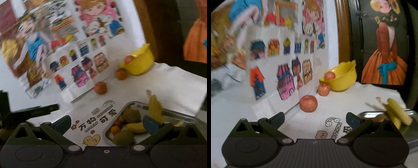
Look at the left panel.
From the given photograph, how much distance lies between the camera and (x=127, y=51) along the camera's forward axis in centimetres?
67.9

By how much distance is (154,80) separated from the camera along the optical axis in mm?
522

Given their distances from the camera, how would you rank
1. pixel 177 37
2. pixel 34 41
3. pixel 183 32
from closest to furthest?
pixel 34 41
pixel 183 32
pixel 177 37

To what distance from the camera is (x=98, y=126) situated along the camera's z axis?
420mm

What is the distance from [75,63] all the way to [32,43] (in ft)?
0.779

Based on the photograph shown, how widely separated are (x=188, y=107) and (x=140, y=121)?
198 millimetres

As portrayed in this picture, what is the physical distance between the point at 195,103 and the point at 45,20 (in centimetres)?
71.4

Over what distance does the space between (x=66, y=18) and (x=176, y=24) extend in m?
0.701

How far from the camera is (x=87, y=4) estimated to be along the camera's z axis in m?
0.459

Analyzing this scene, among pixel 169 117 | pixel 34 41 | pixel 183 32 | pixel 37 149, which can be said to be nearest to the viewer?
pixel 37 149

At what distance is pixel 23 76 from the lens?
40.3 cm

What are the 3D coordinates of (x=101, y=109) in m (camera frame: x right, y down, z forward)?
(-0.010, 0.116, 0.494)

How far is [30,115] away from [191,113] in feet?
1.604

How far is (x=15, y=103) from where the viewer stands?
40.9 centimetres

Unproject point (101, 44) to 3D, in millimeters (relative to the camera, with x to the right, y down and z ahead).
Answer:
(-11, -212, 572)

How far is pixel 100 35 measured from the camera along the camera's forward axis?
21.68 inches

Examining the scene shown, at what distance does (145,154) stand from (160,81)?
1.706ft

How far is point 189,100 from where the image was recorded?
33.4 cm

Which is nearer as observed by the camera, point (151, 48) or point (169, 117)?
point (169, 117)

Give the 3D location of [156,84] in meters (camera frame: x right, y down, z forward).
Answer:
(0.257, -0.002, 0.492)

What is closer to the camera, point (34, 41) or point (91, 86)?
point (34, 41)

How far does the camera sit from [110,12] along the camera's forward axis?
539mm

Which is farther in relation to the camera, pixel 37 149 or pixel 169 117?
pixel 169 117
